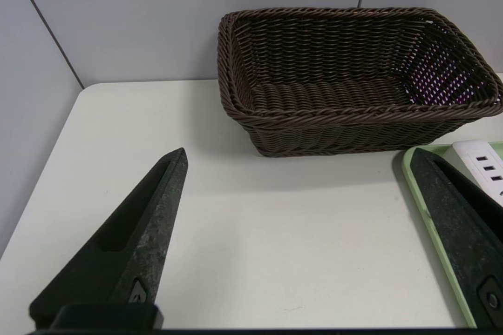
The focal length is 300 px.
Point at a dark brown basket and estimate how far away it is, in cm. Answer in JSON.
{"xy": [354, 79], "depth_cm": 45.4}
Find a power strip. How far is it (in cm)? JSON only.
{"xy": [470, 155], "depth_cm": 34.1}
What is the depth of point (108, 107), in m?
0.425
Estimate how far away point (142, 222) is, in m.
0.080
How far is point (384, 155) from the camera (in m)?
0.380
